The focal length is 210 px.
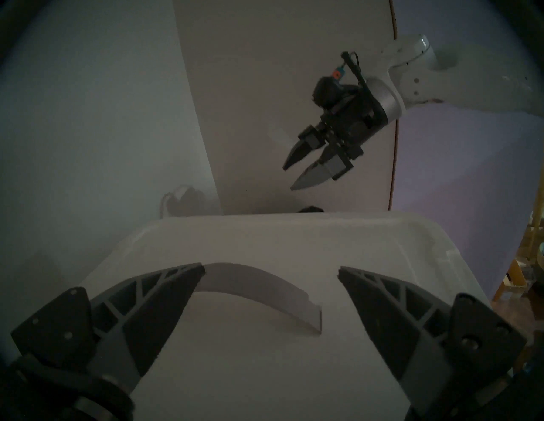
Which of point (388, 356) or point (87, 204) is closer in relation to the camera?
point (388, 356)

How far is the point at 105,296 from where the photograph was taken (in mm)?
64

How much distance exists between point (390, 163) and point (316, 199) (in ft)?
0.696

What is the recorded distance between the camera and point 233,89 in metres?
0.513

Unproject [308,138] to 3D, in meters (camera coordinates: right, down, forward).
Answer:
(0.069, -0.127, 0.366)

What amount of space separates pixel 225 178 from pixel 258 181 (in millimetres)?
111

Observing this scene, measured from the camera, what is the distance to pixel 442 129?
40.4cm

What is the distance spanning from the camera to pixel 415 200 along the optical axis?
50.0 cm

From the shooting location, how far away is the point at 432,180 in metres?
0.465

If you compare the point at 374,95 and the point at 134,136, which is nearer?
the point at 374,95

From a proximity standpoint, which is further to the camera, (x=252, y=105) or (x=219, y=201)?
(x=219, y=201)

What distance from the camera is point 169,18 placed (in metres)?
0.435

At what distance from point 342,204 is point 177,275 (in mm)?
542

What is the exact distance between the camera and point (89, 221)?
33.2 cm

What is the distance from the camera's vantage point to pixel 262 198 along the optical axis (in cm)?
65.1

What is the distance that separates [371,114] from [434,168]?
31.1 centimetres

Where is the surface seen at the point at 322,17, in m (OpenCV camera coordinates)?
(0.111, -0.410, 0.372)
